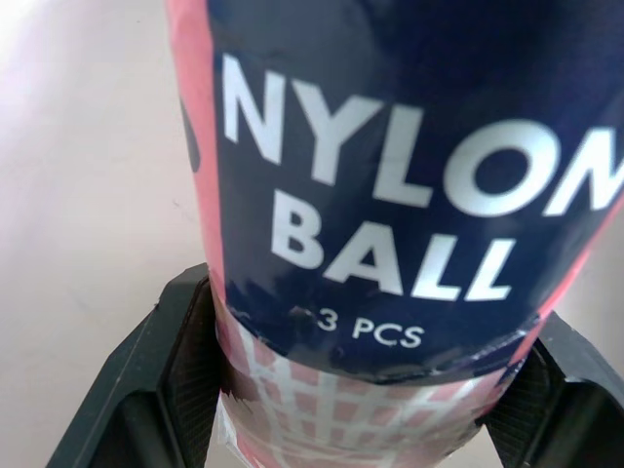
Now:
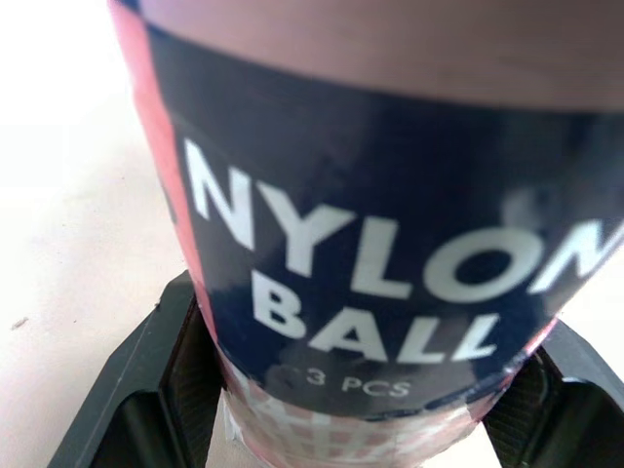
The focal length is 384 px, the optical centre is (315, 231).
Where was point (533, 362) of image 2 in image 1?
on the gripper
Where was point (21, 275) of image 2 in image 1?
out of view
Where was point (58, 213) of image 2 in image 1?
out of view
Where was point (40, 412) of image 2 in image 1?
[87, 25]
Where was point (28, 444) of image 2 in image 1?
[85, 38]
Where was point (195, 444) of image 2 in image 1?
on the gripper
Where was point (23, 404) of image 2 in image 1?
[75, 21]
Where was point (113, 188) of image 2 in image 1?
out of view
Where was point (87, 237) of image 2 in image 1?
out of view
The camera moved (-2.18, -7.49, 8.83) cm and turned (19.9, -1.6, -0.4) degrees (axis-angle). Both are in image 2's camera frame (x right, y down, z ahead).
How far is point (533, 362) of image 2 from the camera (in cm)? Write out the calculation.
Same point in image 1: it moves with the camera, so can't triangulate
Depth by eye ≈ 6.2 cm
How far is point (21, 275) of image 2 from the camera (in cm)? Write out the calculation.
Same point in image 1: out of view, so can't triangulate
Depth by eye ≈ 12.3 cm
